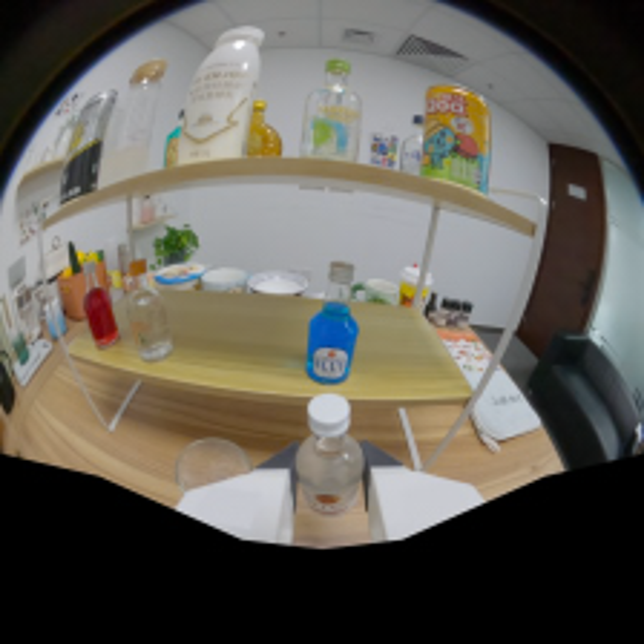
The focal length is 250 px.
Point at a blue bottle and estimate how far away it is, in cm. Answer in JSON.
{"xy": [332, 346], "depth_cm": 19.0}
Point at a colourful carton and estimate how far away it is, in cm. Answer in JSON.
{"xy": [455, 136], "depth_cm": 11.2}
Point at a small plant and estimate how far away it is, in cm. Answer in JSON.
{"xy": [176, 242], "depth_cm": 119.7}
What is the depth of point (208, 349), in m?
0.23
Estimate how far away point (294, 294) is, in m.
0.57
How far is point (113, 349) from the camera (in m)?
0.21
